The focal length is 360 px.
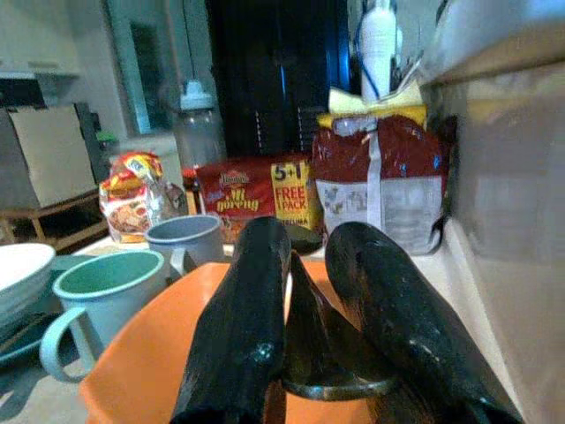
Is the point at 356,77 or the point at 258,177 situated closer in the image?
the point at 258,177

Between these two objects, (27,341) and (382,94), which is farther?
(382,94)

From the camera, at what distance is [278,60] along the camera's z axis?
64.3cm

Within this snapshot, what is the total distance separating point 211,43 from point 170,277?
527 millimetres

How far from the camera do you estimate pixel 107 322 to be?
0.261 metres

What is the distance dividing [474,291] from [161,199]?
1.550 ft

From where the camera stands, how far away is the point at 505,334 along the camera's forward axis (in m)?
0.193

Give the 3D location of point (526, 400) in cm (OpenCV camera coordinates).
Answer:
(10.9, 8.5, 15.9)

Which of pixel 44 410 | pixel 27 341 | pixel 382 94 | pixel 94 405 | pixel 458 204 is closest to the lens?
pixel 94 405

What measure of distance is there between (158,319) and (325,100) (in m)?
0.491

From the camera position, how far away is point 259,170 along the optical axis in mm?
490

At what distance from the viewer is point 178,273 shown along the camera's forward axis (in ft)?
1.064

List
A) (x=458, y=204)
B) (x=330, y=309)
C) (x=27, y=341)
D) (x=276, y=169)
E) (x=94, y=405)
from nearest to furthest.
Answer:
(x=330, y=309)
(x=94, y=405)
(x=27, y=341)
(x=458, y=204)
(x=276, y=169)

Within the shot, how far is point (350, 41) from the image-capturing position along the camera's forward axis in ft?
2.034

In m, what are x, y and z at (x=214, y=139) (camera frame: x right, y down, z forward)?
(-0.121, -0.124, 0.639)

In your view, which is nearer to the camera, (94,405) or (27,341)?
(94,405)

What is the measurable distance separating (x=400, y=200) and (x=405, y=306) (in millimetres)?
379

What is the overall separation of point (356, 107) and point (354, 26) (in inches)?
6.30

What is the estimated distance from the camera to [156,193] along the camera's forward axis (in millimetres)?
588

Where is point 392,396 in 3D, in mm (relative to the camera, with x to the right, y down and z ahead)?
(19, 32, 61)

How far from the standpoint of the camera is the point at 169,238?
39.6cm

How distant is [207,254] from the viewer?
1.208 ft

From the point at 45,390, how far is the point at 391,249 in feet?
1.050
